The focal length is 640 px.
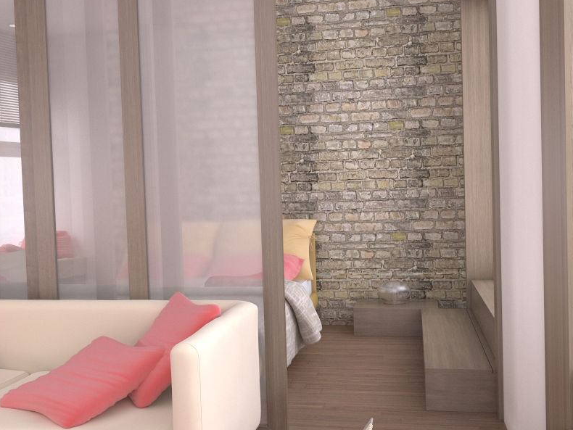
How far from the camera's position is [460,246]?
5.70 m

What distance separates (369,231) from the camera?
5848 millimetres

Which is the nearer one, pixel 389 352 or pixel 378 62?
pixel 389 352

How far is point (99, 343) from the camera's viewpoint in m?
2.76

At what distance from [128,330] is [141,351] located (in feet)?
1.58

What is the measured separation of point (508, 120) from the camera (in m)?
2.99

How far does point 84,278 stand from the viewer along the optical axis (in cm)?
338

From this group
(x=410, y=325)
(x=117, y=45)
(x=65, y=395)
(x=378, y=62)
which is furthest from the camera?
(x=378, y=62)

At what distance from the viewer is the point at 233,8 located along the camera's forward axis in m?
3.11

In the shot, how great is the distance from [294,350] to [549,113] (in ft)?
8.14

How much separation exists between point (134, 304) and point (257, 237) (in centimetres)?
66

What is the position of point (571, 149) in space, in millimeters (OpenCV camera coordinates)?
(1154, -265, 2613)

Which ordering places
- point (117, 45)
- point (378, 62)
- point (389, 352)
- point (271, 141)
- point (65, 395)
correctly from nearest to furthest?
point (65, 395), point (271, 141), point (117, 45), point (389, 352), point (378, 62)

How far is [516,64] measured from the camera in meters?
2.84

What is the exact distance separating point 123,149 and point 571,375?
2300 millimetres

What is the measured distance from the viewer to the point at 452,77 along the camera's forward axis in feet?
18.5

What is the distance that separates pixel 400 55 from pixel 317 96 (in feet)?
2.70

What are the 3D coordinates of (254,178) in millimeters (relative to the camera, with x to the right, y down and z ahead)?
(-154, -176, 3128)

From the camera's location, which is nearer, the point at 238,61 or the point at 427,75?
the point at 238,61

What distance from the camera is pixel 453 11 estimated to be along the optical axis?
563cm

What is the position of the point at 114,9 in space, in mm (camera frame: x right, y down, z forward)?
(-876, -1052, 3283)

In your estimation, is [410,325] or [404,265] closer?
[410,325]

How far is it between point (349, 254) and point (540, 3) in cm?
348
